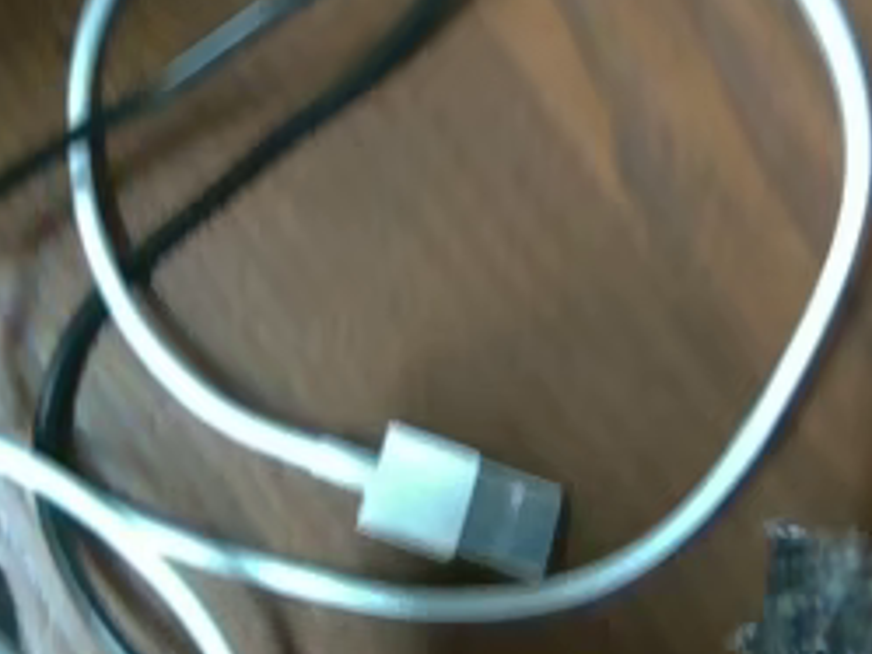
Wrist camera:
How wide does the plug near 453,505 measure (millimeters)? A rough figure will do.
around 15 mm
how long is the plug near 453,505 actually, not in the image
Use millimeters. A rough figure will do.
around 27 mm
